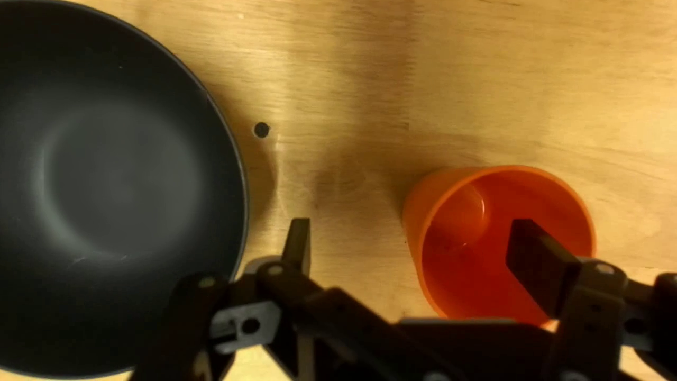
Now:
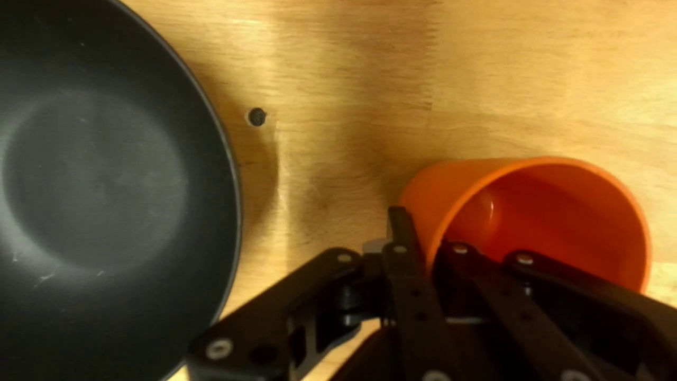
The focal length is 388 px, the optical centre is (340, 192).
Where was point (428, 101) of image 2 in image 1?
[406, 121]
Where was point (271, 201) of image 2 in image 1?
[271, 201]
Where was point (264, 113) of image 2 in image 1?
[268, 127]
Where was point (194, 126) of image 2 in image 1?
[210, 138]
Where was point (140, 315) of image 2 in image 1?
[158, 294]
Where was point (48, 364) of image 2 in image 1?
[82, 331]
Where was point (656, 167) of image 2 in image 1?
[597, 183]
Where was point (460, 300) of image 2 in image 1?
on the gripper
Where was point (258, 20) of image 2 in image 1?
[266, 50]
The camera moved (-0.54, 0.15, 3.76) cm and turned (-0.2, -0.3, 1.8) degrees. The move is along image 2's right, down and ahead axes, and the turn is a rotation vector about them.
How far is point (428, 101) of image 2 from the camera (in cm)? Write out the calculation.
Same point in image 1: (406, 121)
Lens distortion: small
Corrected for the turn = (406, 121) rotated by (0.2, 0.3, -1.8) degrees = (406, 117)
Parallax in x = 406 - 428 = -22 px
Pixels from centre = 406 - 340 = 66 px
Depth = (focal length * move right - pixels from centre * move ahead) / parallax = (388 * (-0.54) - 66 * 3.76) / (-22) = (-209.52 - 248.16) / (-22) = -457.68 / (-22) = 20.8 cm
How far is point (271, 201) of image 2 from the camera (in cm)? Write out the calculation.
Same point in image 1: (271, 201)
Lens distortion: small
Corrected for the turn = (271, 201) rotated by (0.2, 0.3, -1.8) degrees = (273, 202)
Parallax in x = 273 - 271 = 2 px, too small to triangulate
Estimated depth: about 20.9 cm
